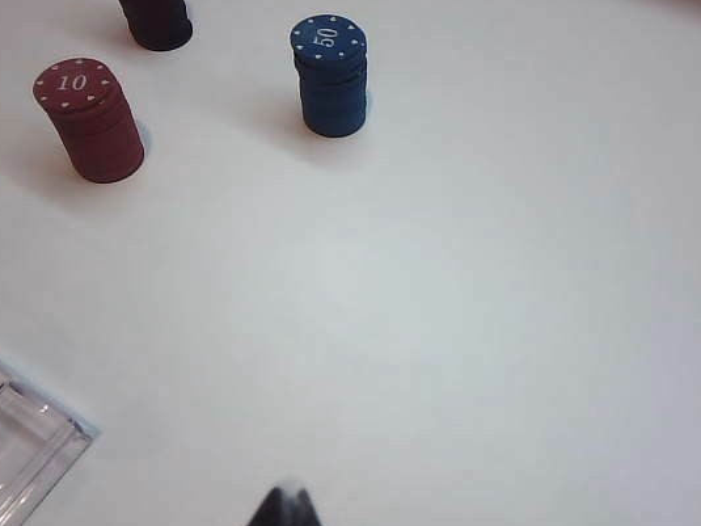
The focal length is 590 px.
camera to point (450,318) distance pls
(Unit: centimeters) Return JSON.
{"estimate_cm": 29.3}
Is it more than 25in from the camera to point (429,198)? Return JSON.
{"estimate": false}
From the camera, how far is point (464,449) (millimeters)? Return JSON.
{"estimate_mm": 258}
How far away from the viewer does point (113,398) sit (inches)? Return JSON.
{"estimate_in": 10.5}
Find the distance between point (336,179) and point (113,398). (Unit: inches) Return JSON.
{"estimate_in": 6.4}
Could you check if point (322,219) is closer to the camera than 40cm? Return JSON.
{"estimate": true}
